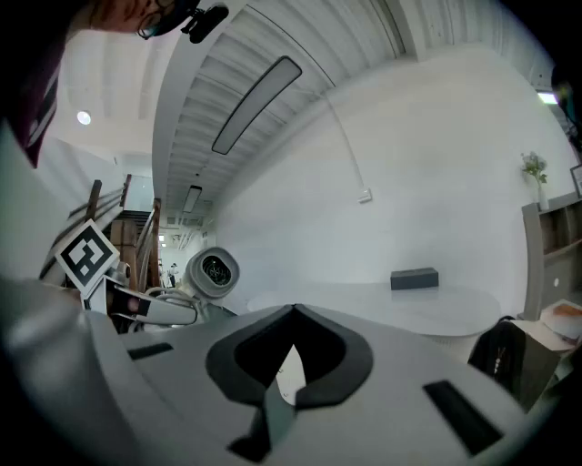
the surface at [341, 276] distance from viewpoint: 97 cm
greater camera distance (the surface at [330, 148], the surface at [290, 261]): the surface at [290, 261]
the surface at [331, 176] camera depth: 105 cm
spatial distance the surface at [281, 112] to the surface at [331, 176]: 110 cm
